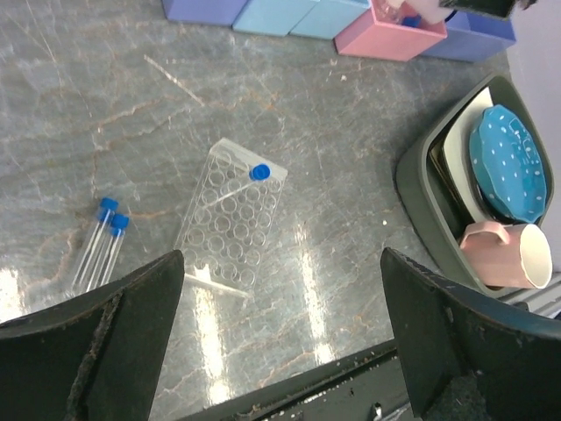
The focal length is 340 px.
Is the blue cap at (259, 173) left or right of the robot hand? left
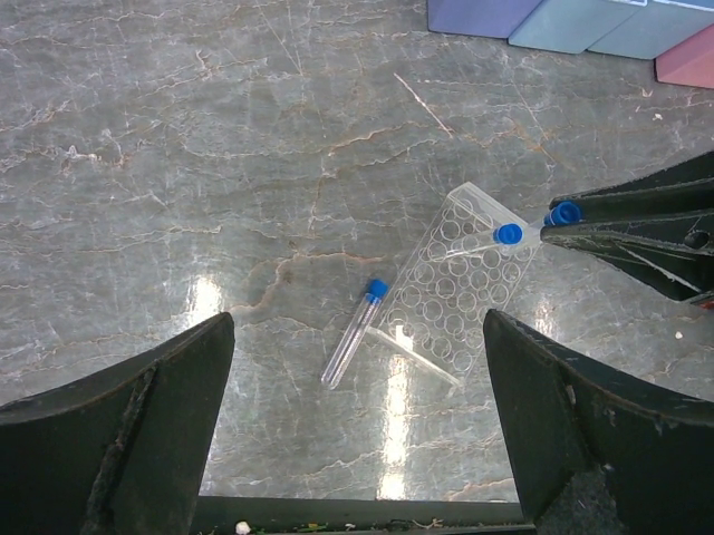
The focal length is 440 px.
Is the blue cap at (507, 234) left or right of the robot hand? right
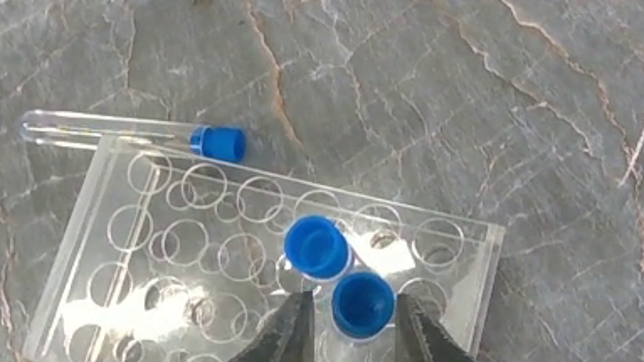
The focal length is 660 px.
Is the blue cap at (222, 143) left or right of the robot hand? left
